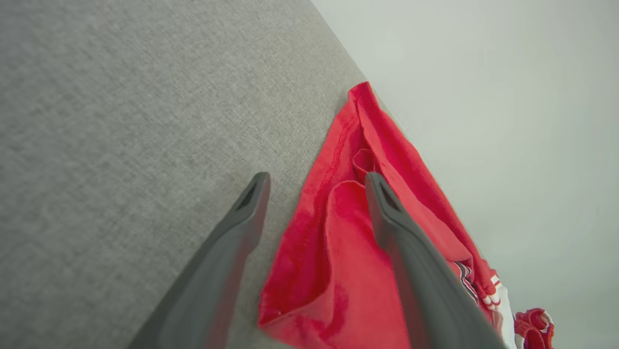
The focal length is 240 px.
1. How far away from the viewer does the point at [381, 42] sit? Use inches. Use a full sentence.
The point at [381, 42] appears at a camera distance of 17.1 in.
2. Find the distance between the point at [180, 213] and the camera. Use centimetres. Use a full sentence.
The estimated depth of the point at [180, 213] from the camera is 9.0 cm.
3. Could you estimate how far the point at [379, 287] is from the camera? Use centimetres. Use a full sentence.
The z-distance from the camera to the point at [379, 287] is 14.6 cm.
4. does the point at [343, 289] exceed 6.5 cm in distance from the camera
Yes
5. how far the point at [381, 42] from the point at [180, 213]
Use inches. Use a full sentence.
From the point at [381, 42] to the point at [180, 213] it is 18.6 in.
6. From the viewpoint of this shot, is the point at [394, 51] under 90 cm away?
Yes
